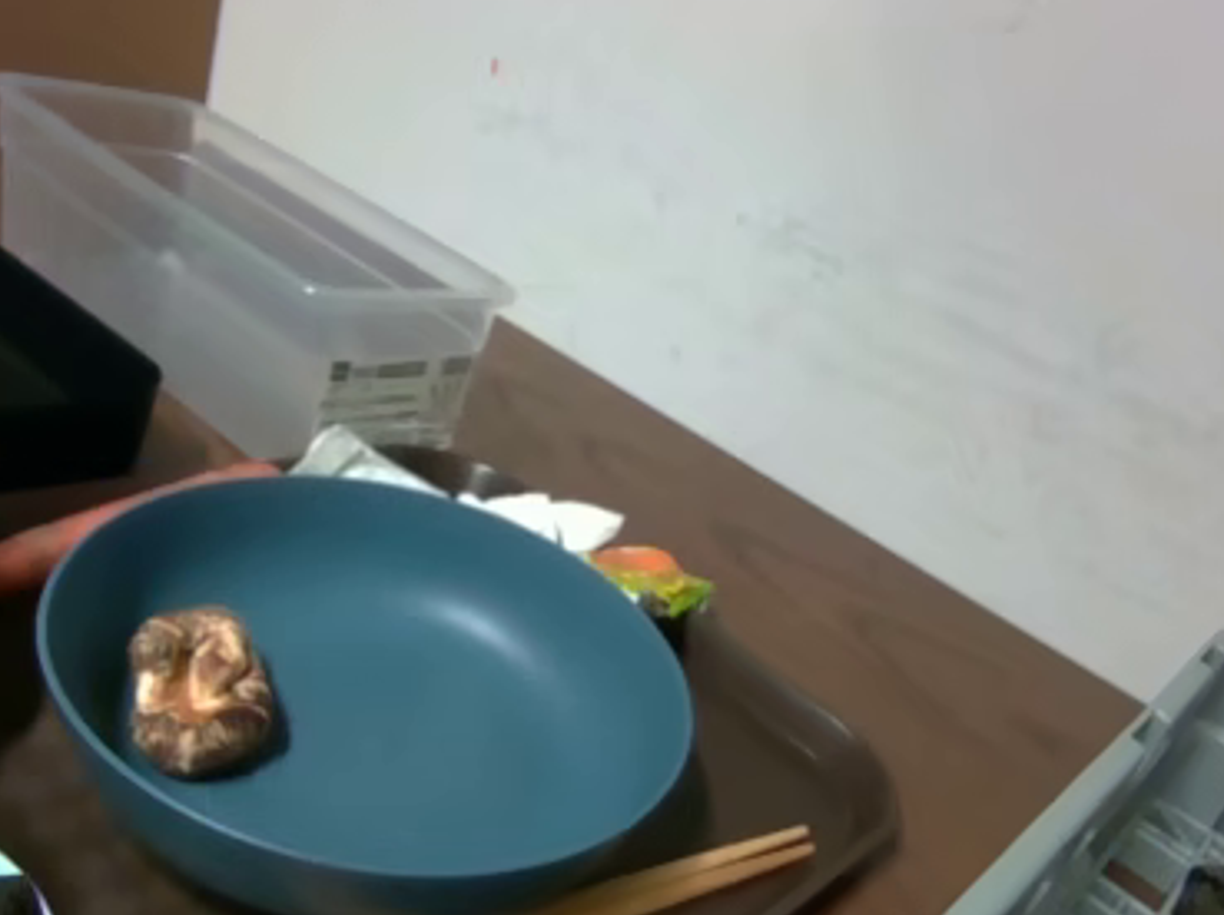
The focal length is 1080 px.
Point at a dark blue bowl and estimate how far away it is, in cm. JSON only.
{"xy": [479, 674], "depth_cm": 40.8}
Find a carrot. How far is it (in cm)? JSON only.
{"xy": [8, 571], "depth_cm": 36.6}
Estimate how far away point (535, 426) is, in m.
0.66
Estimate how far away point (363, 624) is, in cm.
41.1
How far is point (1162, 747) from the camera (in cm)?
36.4
